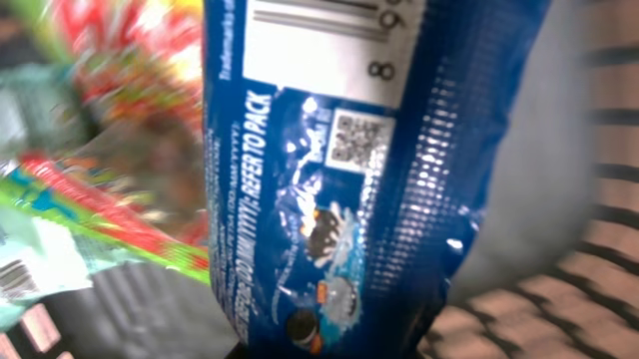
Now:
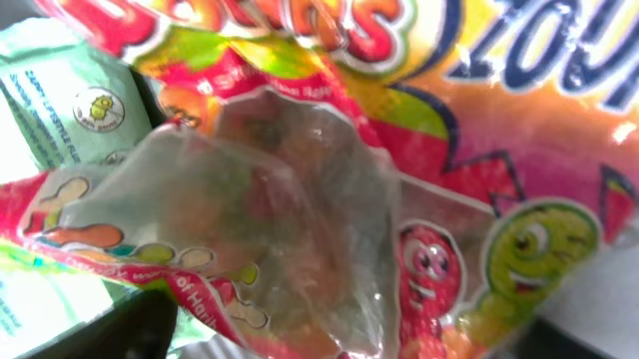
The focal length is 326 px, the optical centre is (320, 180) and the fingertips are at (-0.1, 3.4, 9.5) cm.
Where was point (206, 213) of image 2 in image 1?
[131, 161]
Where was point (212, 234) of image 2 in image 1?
[134, 171]
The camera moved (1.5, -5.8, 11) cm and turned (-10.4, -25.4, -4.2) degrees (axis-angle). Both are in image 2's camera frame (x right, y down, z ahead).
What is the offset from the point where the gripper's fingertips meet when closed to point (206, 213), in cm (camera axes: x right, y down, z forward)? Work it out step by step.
Match in image 1: (131, 161)
Lens distortion: small
With the camera's turn undone = (131, 161) rotated by (10.4, 25.4, 4.2) degrees = (294, 99)
Shift in y = 99 - 213 = -114 px
Pixels from centre = 99 - 180 = -81 px
Depth = (focal length * move down - pixels from centre * move ahead) / shift = (326 * (-5.8) - (-81) * 11) / (-114) = (-1890.8 - (-891)) / (-114) = -999.8 / (-114) = 8.8 cm
Right of the camera = (x - centre x) * depth / focal length = (206 - 320) * 8.8 / 326 = -3.1 cm
Down from the camera = (y - centre y) * depth / focal length = (213 - 180) * 8.8 / 326 = 0.9 cm
Offset = (right, down, depth) - fingertips = (-3.1, 0.9, 8.8) - (-0.1, 3.4, 9.5) = (-3.0, -2.5, -0.7) cm
Between the fingers? no
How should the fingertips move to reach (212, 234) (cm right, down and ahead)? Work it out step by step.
Match in image 1: (134, 171)
Lens distortion: small
With the camera's turn undone = (134, 171) rotated by (10.4, 25.4, 4.2) degrees = (297, 108)
Shift in y = 108 - 234 = -126 px
Pixels from centre = 108 - 180 = -72 px
Depth = (focal length * move down - pixels from centre * move ahead) / shift = (326 * (-5.8) - (-72) * 11) / (-126) = (-1890.8 - (-792)) / (-126) = -1098.8 / (-126) = 8.7 cm
Right of the camera = (x - centre x) * depth / focal length = (212 - 320) * 8.7 / 326 = -2.9 cm
Down from the camera = (y - centre y) * depth / focal length = (234 - 180) * 8.7 / 326 = 1.4 cm
Offset = (right, down, depth) - fingertips = (-2.9, 1.4, 8.7) - (-0.1, 3.4, 9.5) = (-2.8, -2.0, -0.8) cm
Between the fingers? no
